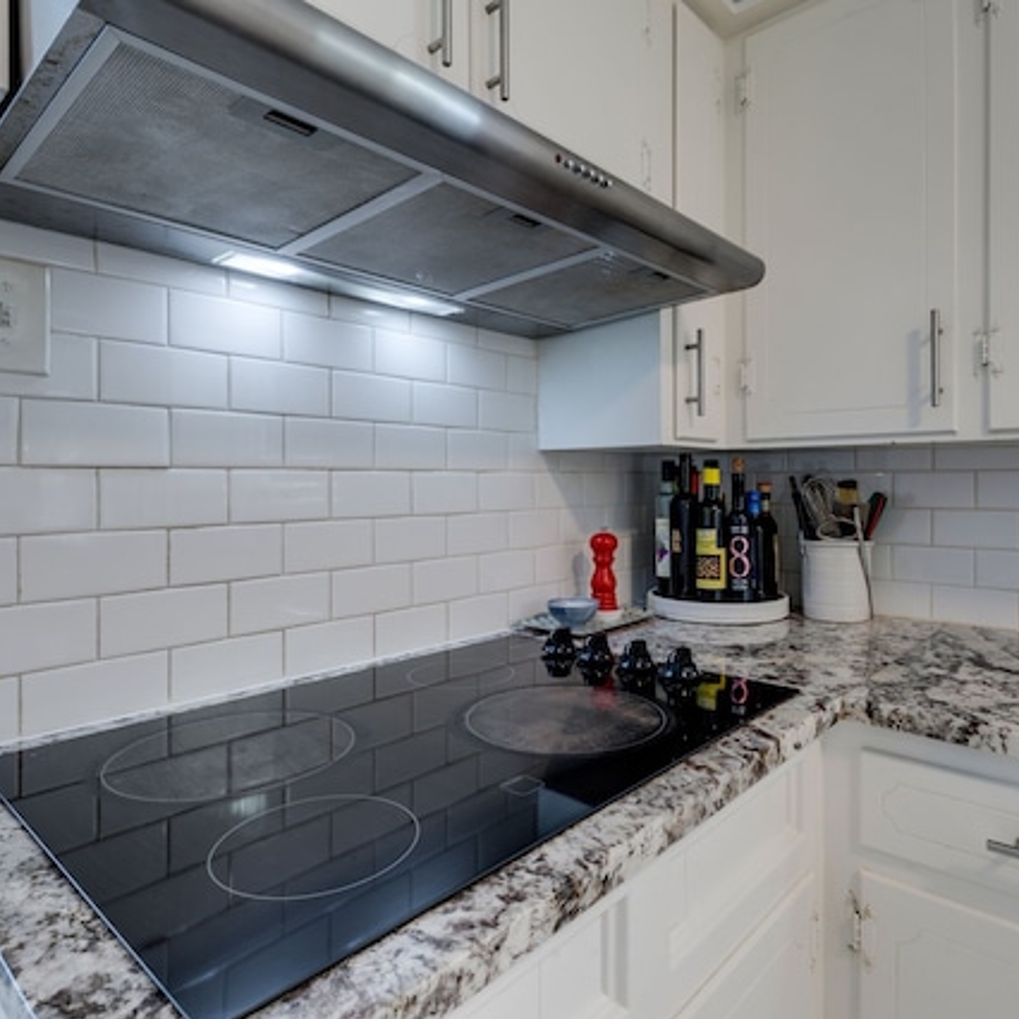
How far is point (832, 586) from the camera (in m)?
1.510
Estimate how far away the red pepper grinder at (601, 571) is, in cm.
155.3
